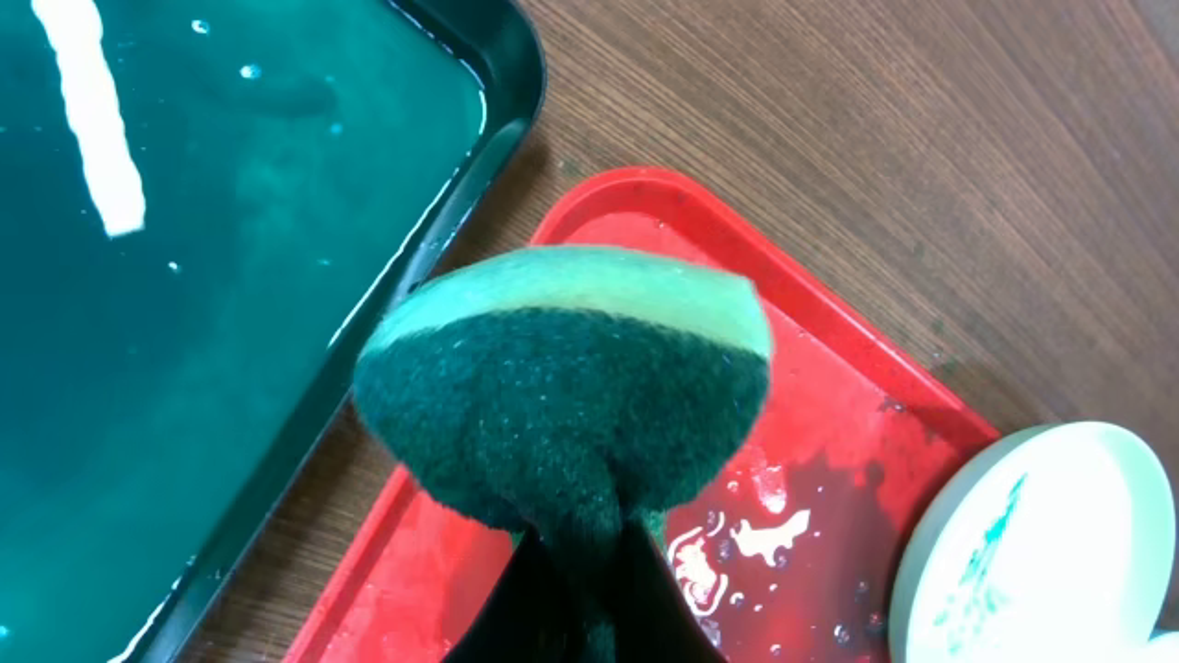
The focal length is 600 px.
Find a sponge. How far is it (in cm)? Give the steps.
Position in the image: (562, 371)
Endpoints: (397, 307), (698, 489)
Span in the image = √((698 − 397)² + (489 − 307)²) = 352 px
Actual span ≈ 4.6 cm
Distance from the camera = focal length × actual span ÷ span in the image = 600 × 4.6 ÷ 352 = 7.8 cm
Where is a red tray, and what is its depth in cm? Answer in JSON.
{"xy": [866, 433], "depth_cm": 28.3}
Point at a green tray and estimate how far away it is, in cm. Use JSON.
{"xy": [328, 118], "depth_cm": 18.7}
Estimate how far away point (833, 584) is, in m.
0.282
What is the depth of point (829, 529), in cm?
27.8
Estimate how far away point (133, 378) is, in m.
0.171
